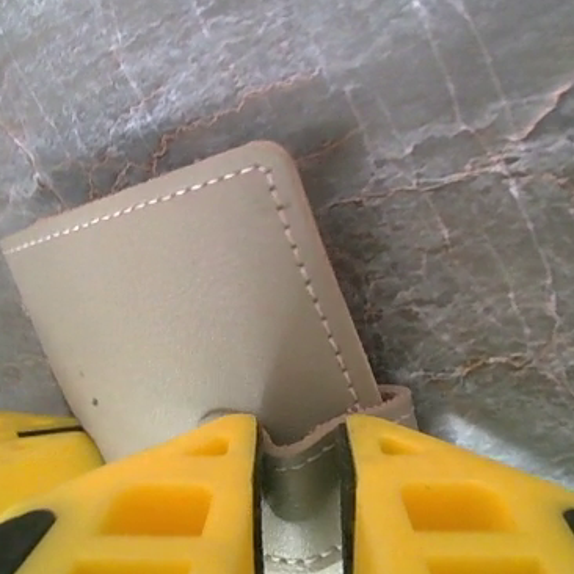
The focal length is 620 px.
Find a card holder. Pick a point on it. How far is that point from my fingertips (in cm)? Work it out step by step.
Where the fingertips would meet: pixel (309, 441), depth ≈ 9.3 cm
Card holder: pixel (174, 295), depth ≈ 10.1 cm
Forward = object depth − fingertip depth = 10.1 − 9.3 = 0.8 cm
Right of the fingertips ≈ -2.2 cm
Down from the fingertips ≈ -2.1 cm
Distance = √(forward² + right² + down²) = √(0.8² + (-2.2)² + (-2.1)²) = 3.1 cm
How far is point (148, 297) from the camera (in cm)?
10.4
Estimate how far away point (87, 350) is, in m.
0.118
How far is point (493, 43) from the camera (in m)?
0.081
